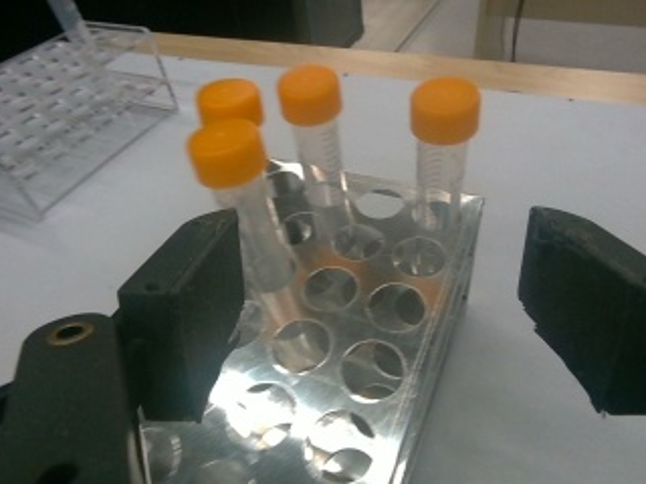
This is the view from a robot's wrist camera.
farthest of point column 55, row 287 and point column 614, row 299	point column 55, row 287
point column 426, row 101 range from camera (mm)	126
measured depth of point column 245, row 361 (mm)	135
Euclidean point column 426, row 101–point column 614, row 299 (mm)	77
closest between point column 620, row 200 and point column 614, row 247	point column 614, row 247
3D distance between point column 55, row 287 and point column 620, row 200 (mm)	349
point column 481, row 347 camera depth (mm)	206
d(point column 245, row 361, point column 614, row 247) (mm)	103
